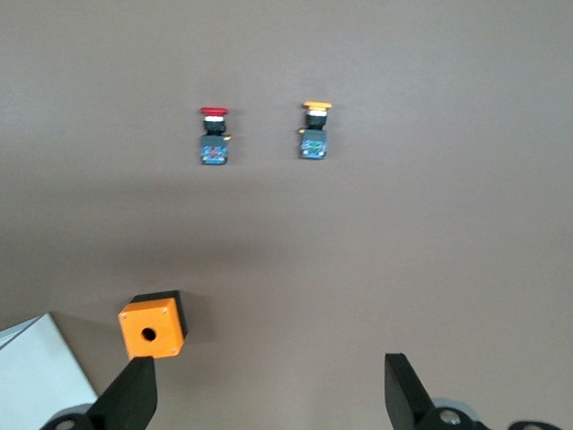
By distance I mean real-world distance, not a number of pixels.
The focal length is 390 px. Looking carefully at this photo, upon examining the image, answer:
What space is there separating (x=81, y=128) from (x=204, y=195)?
0.642 ft

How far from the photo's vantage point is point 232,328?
2.065ft

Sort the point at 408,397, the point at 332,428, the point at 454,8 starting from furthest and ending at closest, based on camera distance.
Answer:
the point at 332,428, the point at 454,8, the point at 408,397

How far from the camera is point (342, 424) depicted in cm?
67.1

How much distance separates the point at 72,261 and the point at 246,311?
10.95 inches

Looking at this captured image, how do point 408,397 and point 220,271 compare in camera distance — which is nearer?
point 408,397

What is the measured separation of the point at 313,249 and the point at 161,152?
266mm

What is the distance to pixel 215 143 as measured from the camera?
1.776 ft

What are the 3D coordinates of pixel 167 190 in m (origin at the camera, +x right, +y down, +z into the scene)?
(-0.175, -0.036, 0.581)

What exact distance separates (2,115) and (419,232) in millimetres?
628

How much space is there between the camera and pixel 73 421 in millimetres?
106

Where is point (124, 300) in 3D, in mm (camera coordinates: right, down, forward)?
(-255, 134, 616)

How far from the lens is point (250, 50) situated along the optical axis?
0.54m

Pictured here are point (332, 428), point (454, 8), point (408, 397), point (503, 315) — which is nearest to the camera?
point (408, 397)

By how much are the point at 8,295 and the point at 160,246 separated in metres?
0.25

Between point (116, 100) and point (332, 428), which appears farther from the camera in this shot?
point (332, 428)

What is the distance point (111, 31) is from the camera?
1.750ft

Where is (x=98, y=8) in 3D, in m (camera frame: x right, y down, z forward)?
(-0.252, -0.276, 0.527)

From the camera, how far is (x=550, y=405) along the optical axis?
0.67m

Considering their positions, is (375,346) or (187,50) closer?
(187,50)

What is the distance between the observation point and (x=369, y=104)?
0.56 m

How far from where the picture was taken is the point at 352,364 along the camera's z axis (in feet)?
2.12

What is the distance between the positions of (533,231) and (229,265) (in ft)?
1.57
